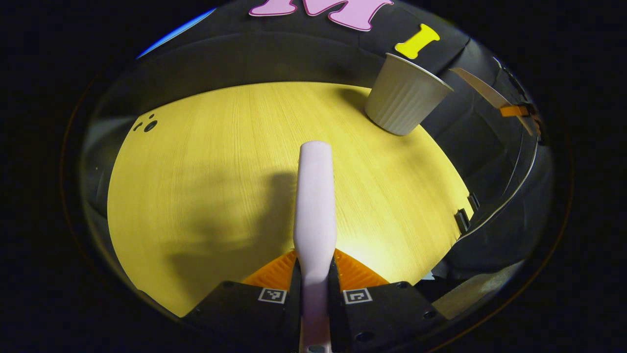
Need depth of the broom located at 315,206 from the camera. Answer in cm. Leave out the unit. 10.5
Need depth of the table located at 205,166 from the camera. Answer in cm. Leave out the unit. 17.3
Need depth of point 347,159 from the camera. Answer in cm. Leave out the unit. 22.4
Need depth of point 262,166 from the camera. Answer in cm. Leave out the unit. 19.1
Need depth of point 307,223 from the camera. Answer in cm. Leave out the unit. 9.9
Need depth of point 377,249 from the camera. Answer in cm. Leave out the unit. 16.6
